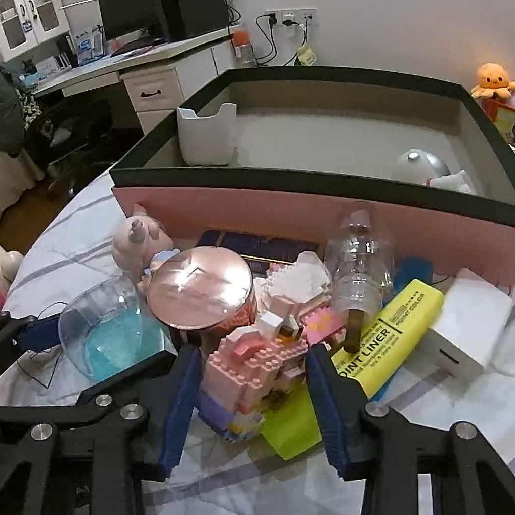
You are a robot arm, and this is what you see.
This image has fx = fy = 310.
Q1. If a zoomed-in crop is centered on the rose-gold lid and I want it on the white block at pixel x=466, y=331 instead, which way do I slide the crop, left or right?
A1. right

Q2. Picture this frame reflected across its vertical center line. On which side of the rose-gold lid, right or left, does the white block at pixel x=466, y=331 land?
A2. left

